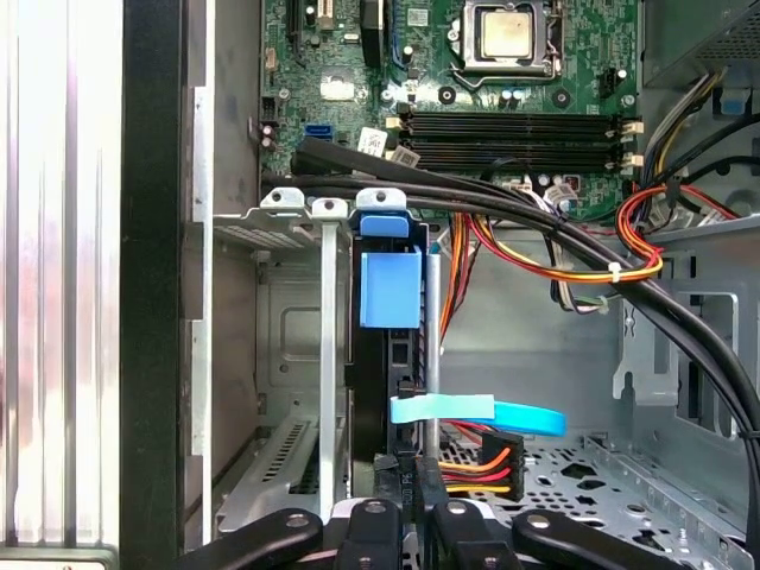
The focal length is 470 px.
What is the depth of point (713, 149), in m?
0.31
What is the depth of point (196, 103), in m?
0.15
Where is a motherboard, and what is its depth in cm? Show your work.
Location: (463, 83)
Endpoints: (262, 104), (636, 110)
Apparent span = sqrt((636 - 262)**2 + (110 - 104)**2) = 374 px
True span ~ 24.2 cm
Distance from the camera = focal length * true span / apparent span = 470 * 24.2 / 374 = 30.4 cm
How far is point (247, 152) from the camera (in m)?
0.28
